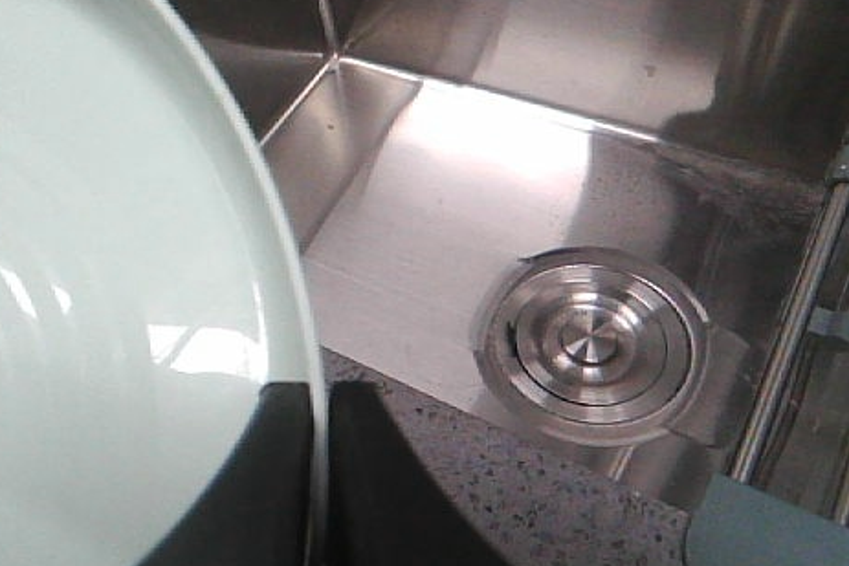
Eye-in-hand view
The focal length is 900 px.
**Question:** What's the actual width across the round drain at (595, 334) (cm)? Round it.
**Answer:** The physical width of the round drain at (595, 334) comes out to 12 cm.

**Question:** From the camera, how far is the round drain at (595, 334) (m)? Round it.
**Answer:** The round drain at (595, 334) is at a depth of 0.55 m.

